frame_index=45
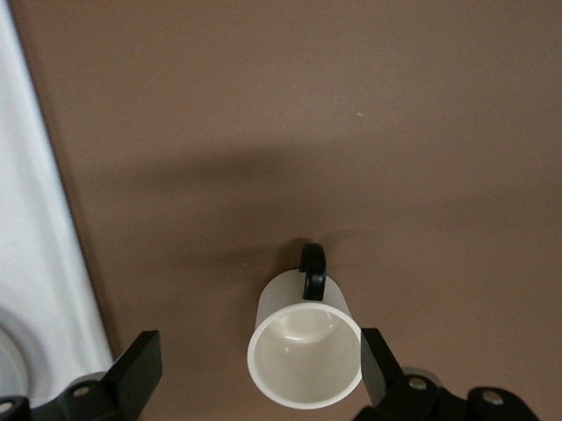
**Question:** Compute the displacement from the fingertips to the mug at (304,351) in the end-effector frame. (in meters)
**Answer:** 0.035 m to the right, 0.109 m down, 0.180 m forward

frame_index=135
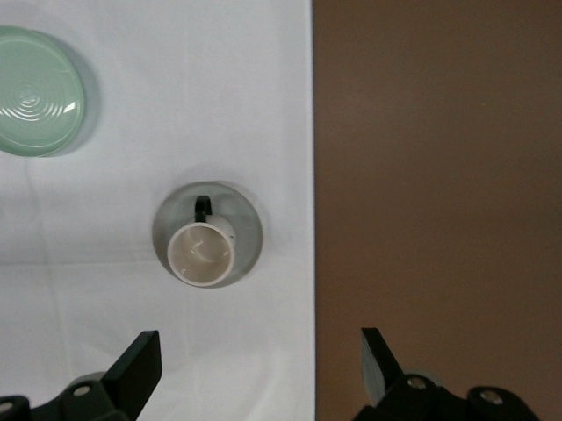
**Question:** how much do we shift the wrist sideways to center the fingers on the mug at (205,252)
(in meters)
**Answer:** 0.119 m to the left

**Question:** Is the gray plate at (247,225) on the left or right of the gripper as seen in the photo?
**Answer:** Left

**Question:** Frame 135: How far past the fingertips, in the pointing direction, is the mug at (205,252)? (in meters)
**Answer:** 0.414 m

